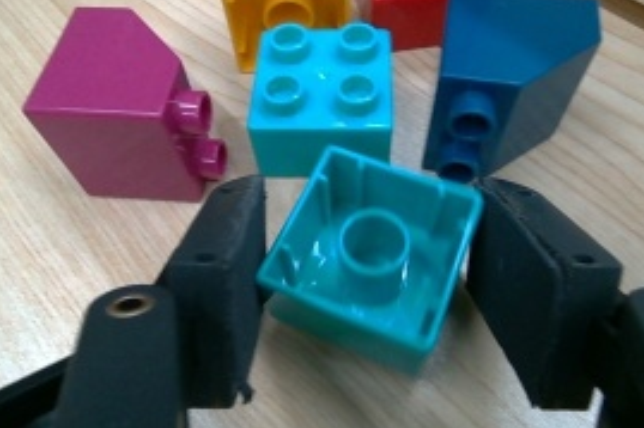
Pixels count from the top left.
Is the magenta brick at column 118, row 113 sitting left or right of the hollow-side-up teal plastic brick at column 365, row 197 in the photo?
Left.
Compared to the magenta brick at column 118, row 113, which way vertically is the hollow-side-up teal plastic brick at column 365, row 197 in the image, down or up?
Down.
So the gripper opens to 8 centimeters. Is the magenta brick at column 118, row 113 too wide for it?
No.
